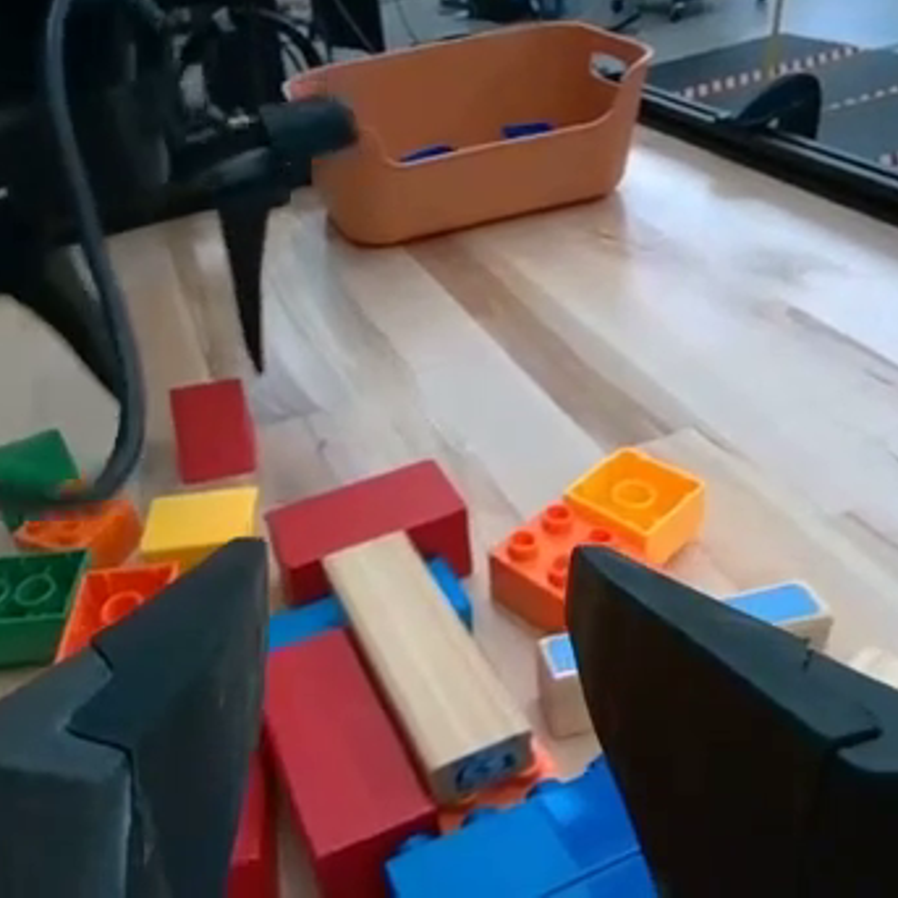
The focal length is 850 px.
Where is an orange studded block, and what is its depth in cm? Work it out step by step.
Pixel: (532, 556)
Edges: (515, 611), (572, 511)
Size in pixels = √((572 - 515)² + (611 - 511)²) = 115 px
Physical size ≈ 3.6 cm
Depth = focal length · physical size / size in pixels = 850 · 3.6 / 115 = 26.6 cm
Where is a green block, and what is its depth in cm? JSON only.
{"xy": [3, 606], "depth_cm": 27.5}
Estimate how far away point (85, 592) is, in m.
0.269
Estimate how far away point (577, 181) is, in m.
0.503
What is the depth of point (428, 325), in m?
0.424
